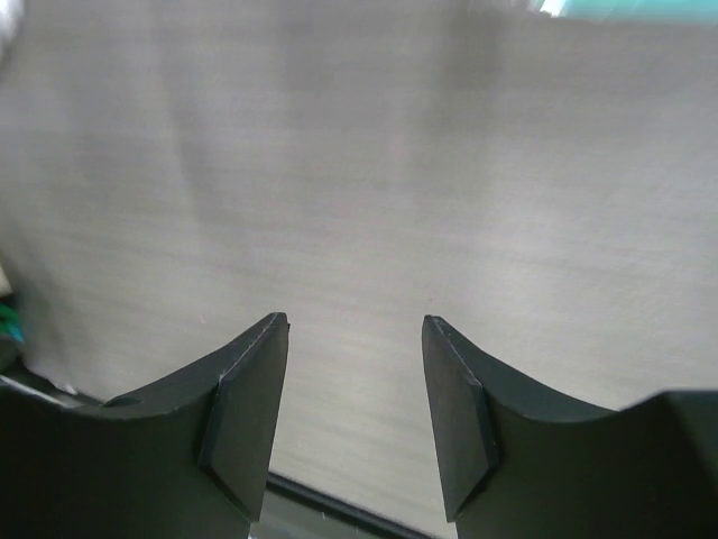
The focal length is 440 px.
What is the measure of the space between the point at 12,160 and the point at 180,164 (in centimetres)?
19.3

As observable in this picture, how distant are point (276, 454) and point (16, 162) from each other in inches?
13.76

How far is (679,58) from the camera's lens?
0.172 metres

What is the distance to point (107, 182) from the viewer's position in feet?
1.117

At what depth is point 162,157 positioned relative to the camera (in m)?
0.306

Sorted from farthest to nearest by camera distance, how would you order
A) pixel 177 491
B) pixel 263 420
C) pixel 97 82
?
pixel 97 82 > pixel 263 420 > pixel 177 491

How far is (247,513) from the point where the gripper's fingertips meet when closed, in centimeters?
6.7

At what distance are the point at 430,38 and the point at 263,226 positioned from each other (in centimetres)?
15.7

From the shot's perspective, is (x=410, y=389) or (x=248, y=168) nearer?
(x=248, y=168)

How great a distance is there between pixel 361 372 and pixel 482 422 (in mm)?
254

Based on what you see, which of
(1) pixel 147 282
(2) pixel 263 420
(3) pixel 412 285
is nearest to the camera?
(2) pixel 263 420

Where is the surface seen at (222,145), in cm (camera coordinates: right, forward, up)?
(-8.8, 28.0, 7.9)

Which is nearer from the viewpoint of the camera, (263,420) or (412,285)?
(263,420)

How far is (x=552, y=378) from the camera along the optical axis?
0.262m

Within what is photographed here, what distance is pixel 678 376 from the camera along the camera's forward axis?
231 millimetres

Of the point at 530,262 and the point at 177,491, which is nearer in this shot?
the point at 177,491

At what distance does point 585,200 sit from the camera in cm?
21.0

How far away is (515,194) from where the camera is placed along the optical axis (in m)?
0.222

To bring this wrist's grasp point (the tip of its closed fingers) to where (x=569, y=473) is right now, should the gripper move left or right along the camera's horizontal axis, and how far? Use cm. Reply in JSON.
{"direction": "right", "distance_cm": 2.8}

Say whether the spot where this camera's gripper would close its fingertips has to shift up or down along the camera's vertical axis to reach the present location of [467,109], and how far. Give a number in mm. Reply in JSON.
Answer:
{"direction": "up", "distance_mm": 95}

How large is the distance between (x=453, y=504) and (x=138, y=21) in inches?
12.00

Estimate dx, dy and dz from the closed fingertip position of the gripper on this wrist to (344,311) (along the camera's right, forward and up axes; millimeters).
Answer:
(-8, 154, -11)

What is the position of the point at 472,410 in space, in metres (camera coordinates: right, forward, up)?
(0.021, 0.082, -0.026)

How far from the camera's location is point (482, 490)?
76 millimetres

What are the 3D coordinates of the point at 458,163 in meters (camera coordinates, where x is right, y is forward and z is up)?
(0.050, 0.226, 0.054)

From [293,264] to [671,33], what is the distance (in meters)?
0.231

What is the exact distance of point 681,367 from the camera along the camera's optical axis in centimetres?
22.8
